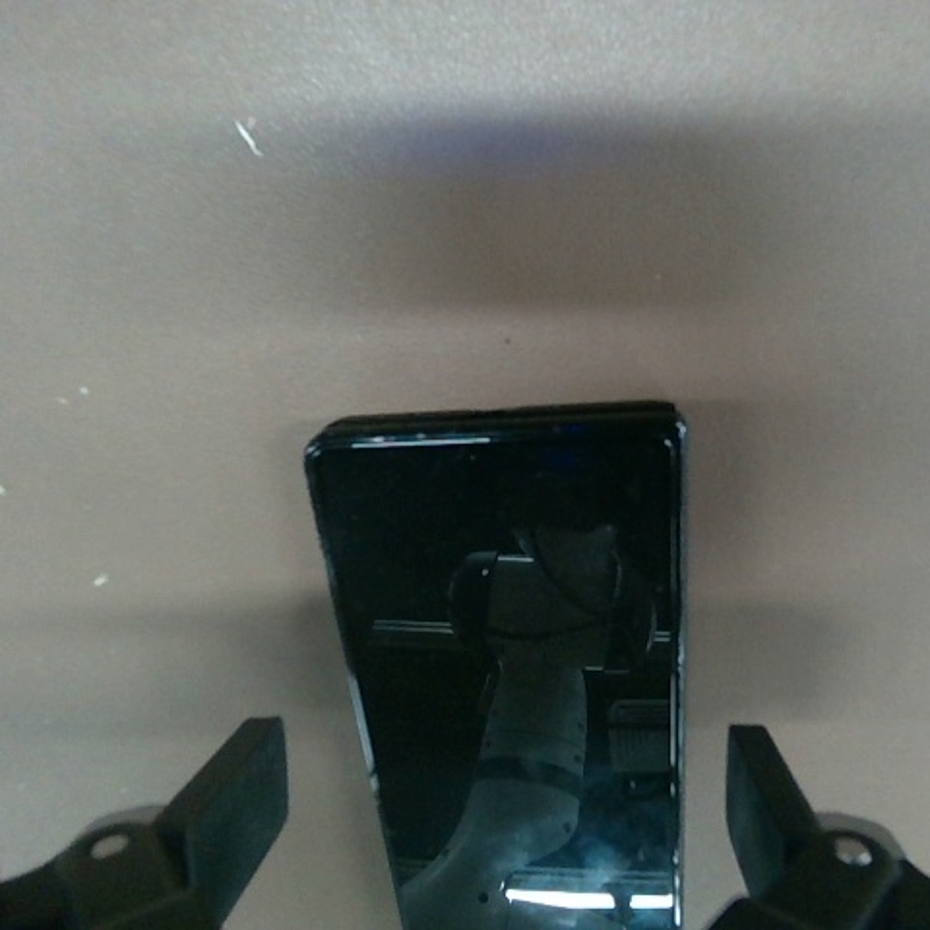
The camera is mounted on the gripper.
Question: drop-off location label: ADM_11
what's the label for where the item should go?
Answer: the drop-off label is ADM_11.

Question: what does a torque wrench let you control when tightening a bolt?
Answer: how much torque is applied

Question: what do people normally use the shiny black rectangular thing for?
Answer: calls, messages and apps

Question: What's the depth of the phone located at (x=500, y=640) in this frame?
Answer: ~15.3 centimetres

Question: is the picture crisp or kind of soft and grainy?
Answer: a bit soft and grainy

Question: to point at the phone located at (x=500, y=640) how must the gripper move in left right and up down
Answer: Left 0.2 centimetres, then up 2.6 centimetres

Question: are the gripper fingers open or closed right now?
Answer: open

